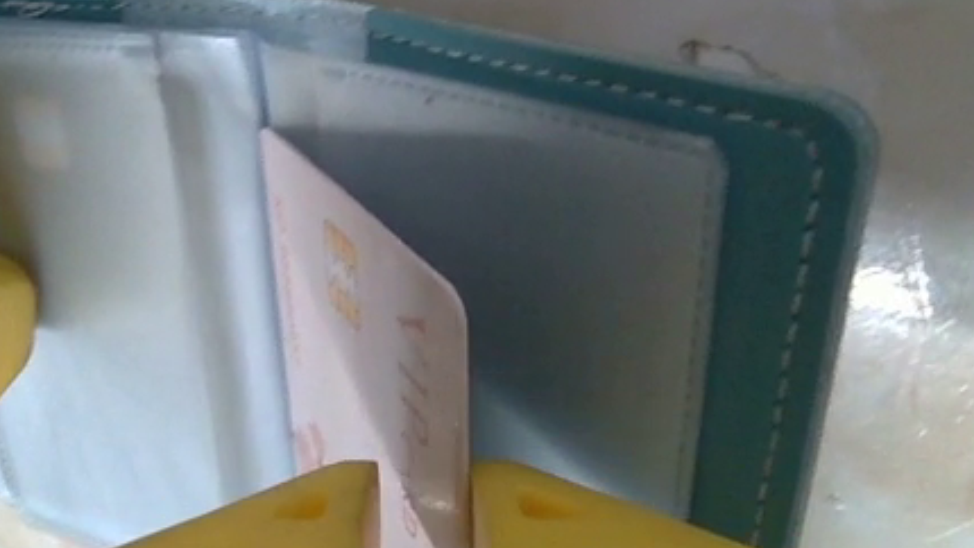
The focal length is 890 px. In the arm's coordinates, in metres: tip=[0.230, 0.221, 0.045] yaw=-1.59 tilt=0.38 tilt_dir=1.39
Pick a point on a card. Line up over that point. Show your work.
Card: at (377, 338)
Spot straight below the gripper: (435, 482)
Error right in the picture: about -0.010 m
Error up in the picture: about 0.011 m
Picture right, in the arm's axes = (cos(yaw), sin(yaw)) = (cos(-1.59), sin(-1.59)) = (-0.019, -1.000)
Picture up, in the arm's axes = (-sin(yaw), cos(yaw)) = (1.000, -0.019)
Move = error right * picture right + error up * picture up = -0.010 * (-0.019, -1.000) + 0.011 * (1.000, -0.019) = (0.011, 0.010) m
New position = tip + move = (0.230, 0.221) + (0.011, 0.010) = (0.241, 0.231) m
Length of the move = sqrt(0.011^2 + 0.010^2) = 0.015 m
Lined up before moving (within 0.02 m)? 0.015 < 0.02, so yes
